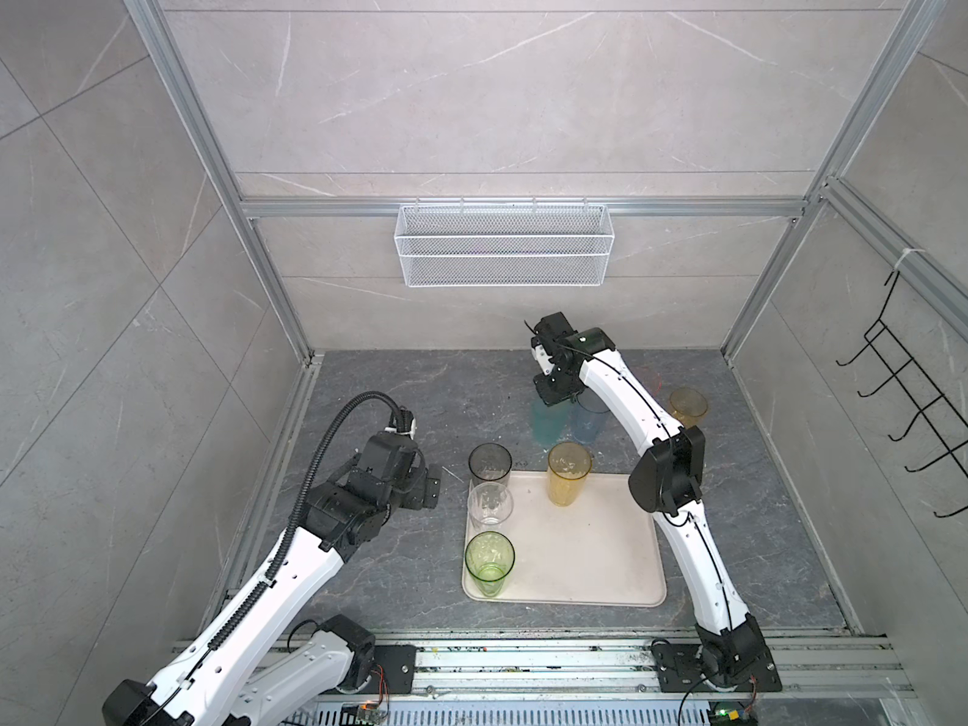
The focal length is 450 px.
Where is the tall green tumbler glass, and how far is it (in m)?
(490, 562), 0.846 m
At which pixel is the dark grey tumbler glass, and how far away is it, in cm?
(488, 463), 85.8 cm
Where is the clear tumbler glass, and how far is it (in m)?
(491, 503), 0.870 m
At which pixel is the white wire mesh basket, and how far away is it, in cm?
(493, 254), 95.8 cm
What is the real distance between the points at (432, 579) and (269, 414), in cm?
56.0
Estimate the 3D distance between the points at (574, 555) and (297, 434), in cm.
69.8
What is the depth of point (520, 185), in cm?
91.6
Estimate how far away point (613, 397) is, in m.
0.698
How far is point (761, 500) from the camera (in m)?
0.961
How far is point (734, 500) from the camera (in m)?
0.958
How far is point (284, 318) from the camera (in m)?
1.143
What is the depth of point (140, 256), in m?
0.702
